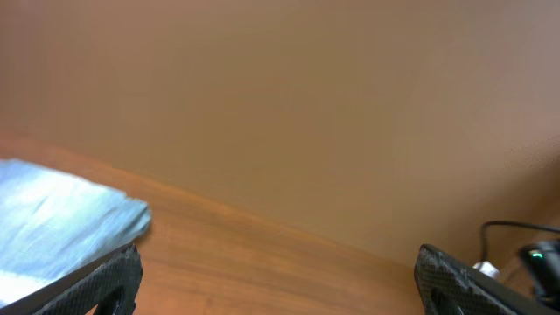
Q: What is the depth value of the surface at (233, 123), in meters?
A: That's 0.607 meters.
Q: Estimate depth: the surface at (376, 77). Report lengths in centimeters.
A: 60.0 centimeters or so.
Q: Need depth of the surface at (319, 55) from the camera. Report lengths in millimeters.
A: 568 millimeters from the camera.
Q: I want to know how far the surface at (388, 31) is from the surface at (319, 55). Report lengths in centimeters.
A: Roughly 14.5 centimeters in a straight line.
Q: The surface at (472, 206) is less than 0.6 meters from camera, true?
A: No.
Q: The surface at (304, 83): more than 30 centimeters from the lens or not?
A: Yes.
